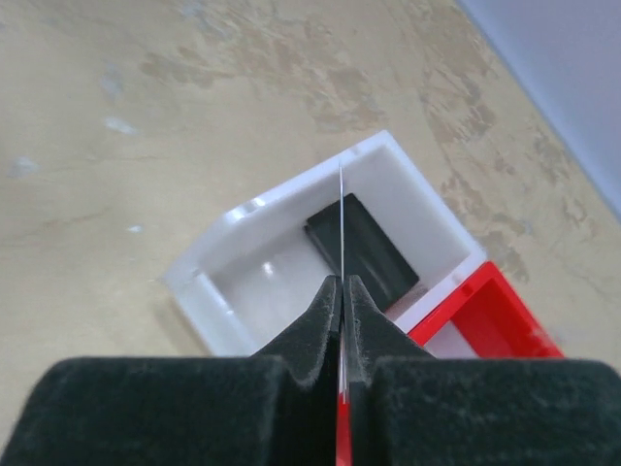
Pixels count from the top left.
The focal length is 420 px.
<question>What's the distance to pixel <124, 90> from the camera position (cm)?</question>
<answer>It's roughly 34.9 cm from the lens.</answer>
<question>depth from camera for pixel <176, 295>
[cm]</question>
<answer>26.6 cm from the camera.</answer>
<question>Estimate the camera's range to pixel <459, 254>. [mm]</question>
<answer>Roughly 291 mm from the viewpoint.</answer>
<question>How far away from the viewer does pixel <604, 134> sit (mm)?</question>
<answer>That's 479 mm.</answer>
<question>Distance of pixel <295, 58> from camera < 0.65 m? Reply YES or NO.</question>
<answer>YES</answer>
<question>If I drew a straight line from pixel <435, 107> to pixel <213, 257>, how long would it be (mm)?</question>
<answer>I get 305 mm.</answer>
